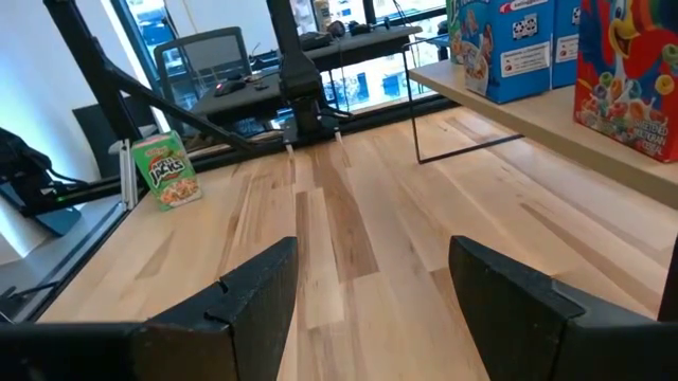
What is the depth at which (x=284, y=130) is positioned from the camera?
2.620 feet

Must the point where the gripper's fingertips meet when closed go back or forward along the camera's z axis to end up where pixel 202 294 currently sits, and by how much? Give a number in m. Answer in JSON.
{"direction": "back", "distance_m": 0.041}

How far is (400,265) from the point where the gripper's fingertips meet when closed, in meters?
0.256

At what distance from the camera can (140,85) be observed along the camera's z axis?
66.2 cm

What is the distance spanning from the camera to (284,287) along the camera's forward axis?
89mm

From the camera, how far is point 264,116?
109.4 centimetres

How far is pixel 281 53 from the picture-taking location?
665 millimetres

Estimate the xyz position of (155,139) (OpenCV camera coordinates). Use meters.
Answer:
(-0.316, -0.086, 0.565)

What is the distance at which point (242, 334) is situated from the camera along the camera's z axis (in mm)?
64

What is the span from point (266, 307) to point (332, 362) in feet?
0.739

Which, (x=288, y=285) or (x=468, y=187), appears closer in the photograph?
(x=288, y=285)

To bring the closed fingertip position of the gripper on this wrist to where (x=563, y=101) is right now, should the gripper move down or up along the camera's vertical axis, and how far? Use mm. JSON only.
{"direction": "up", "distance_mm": 85}

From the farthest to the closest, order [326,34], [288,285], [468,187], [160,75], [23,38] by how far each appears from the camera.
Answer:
[23,38]
[160,75]
[326,34]
[468,187]
[288,285]

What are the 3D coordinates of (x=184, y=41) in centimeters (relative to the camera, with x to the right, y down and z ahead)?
(-78.7, -73.0, 166.3)

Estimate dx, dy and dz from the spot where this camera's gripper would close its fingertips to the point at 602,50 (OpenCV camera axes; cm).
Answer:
(12.2, -9.2, 6.8)

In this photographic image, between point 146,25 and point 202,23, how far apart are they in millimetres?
536

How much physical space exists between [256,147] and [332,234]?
392mm

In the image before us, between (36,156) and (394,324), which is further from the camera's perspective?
(36,156)

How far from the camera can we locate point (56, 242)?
265.9cm

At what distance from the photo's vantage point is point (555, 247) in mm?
329

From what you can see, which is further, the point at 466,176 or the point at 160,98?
the point at 160,98

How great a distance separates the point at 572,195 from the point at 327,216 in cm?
29.8

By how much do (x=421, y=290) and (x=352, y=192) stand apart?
22.8cm

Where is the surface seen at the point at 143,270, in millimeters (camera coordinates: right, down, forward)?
(-268, 105, 451)

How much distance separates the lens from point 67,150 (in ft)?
10.342

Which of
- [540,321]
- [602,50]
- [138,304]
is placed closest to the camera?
[540,321]

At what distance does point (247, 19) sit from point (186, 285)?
129.31 inches
